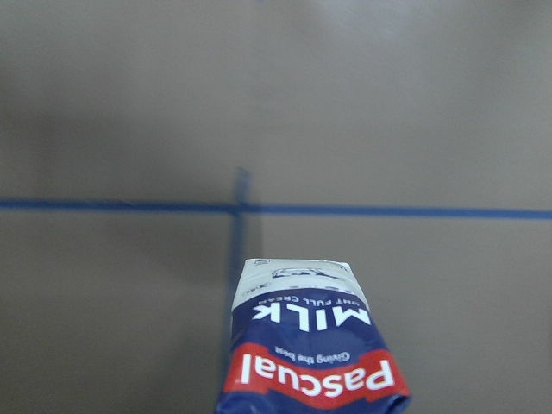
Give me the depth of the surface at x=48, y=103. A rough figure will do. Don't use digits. Thirty-six centimetres.
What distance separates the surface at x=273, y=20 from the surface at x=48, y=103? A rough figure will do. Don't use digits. Twenty-two centimetres.
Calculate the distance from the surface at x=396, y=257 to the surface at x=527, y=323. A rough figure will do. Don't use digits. Sixteen centimetres.
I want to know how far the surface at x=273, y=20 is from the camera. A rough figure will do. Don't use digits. Thirty-eight centimetres.
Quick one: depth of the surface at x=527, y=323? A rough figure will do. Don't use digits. Forty-one centimetres.
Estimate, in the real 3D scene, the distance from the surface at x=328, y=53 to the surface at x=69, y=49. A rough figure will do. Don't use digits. Twenty-four centimetres.
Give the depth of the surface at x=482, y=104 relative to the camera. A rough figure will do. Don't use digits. Forty-one centimetres.
